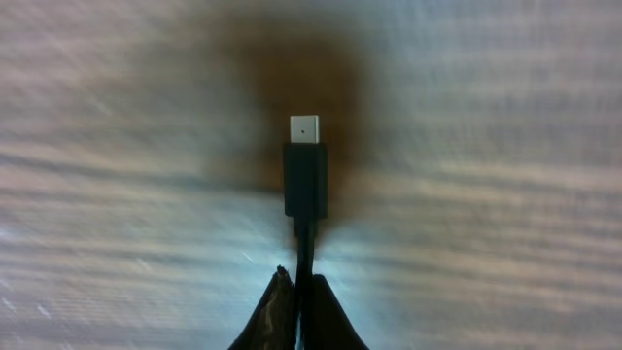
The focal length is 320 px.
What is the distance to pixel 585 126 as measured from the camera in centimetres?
9.6

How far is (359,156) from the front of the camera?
0.10 m

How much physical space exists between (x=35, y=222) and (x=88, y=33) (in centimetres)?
6.9

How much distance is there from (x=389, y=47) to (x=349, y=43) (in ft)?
0.04

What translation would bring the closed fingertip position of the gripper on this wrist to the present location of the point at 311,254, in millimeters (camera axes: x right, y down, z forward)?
(1, -8, 11)

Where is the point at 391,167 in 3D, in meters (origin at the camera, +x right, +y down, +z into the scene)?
(0.027, -0.002, 0.101)

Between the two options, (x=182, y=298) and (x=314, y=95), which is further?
(x=182, y=298)

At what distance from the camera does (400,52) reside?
0.295 feet

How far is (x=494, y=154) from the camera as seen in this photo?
99 millimetres

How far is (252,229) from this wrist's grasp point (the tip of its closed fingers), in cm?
2.8

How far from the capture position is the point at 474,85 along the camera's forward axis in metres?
0.09

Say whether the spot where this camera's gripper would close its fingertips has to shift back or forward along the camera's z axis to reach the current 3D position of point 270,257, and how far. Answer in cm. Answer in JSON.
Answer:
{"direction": "forward", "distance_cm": 1.8}

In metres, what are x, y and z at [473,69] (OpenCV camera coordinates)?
(0.048, -0.030, 0.091)

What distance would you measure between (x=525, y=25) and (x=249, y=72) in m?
0.08

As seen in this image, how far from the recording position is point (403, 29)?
0.09 m

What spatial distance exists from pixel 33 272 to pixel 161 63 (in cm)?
9.4

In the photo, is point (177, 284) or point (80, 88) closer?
point (80, 88)

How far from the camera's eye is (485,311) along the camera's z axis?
11.9cm

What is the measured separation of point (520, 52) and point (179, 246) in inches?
4.91

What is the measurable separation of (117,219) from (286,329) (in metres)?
0.08

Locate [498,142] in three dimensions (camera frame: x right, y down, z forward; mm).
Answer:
(59, -10, 98)

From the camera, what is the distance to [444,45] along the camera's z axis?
3.51 inches

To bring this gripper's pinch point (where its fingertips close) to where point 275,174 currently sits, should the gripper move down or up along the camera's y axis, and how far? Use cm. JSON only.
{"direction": "up", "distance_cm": 3.4}

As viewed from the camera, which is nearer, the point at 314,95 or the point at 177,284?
the point at 314,95

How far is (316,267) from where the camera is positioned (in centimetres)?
11.4
